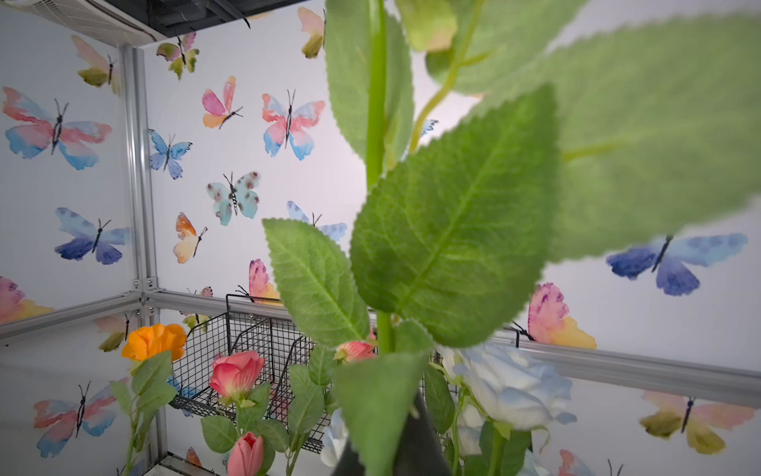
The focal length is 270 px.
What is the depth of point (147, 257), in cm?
63.9
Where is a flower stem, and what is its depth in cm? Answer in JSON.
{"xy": [498, 440], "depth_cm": 19.9}
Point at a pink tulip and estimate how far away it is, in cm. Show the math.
Position in the image: (236, 369)
Opposite edges: (214, 361), (255, 382)
Span in the image = √((255 - 214)² + (382 - 361)²) = 46 px
Real span ≈ 6.3 cm
Distance from the camera = focal length · real span / span in the image = 270 · 6.3 / 46 = 37.0 cm
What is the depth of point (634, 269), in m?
0.374
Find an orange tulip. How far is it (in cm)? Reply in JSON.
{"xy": [149, 341], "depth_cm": 40.7}
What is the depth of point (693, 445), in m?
0.364
